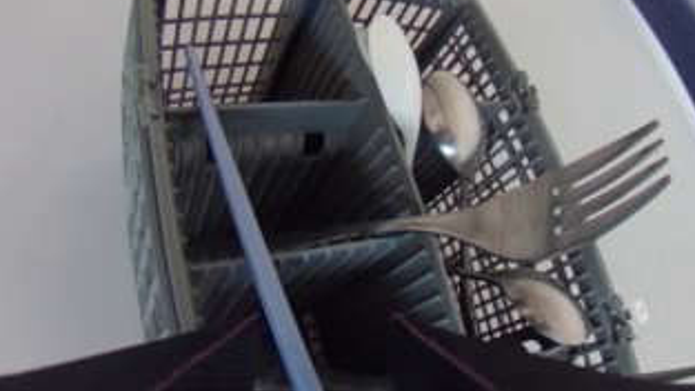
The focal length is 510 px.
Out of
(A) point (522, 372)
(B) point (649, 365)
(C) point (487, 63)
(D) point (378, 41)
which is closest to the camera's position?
(A) point (522, 372)

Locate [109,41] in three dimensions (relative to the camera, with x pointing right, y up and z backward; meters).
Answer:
(-0.143, 0.094, -0.272)

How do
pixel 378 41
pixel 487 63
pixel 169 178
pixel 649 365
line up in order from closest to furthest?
pixel 169 178 → pixel 378 41 → pixel 487 63 → pixel 649 365

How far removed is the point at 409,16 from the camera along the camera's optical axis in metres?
0.222

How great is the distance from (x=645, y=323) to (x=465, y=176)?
0.262 metres

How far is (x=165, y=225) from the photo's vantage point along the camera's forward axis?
0.407 ft

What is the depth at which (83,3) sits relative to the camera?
27.7cm

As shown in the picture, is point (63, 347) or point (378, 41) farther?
point (63, 347)

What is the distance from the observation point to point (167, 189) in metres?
0.127

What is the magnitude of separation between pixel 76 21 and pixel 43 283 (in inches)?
6.58

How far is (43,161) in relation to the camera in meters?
0.226

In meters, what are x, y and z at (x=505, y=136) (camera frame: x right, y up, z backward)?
(0.063, 0.024, -0.195)

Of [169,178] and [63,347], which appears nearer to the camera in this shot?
[169,178]

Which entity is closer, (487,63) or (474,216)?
(474,216)

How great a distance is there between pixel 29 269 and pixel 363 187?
162 millimetres

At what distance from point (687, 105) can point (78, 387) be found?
68.4cm

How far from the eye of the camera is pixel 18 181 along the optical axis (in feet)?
0.712

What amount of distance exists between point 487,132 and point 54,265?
20.3 cm

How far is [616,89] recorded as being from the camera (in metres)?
0.471

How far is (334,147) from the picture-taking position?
0.181 metres

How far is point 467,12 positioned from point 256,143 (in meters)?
0.121

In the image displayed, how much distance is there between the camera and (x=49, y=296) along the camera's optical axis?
0.201 m

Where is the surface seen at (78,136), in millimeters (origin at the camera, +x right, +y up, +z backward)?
(-142, 31, -240)
